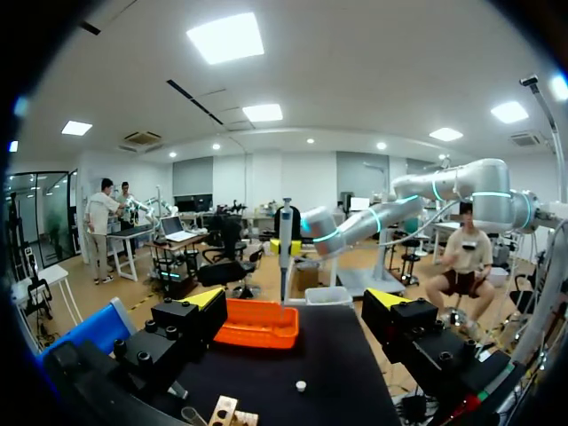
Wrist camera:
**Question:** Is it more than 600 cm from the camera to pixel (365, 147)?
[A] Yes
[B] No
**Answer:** [B]

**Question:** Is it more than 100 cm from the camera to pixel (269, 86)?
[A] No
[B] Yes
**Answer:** [B]

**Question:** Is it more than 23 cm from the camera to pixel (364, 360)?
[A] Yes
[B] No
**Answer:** [A]

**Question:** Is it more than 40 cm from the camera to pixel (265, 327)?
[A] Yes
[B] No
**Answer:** [A]

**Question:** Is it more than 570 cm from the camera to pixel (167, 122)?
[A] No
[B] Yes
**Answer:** [A]

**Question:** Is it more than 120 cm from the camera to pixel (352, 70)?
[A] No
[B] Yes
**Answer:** [B]

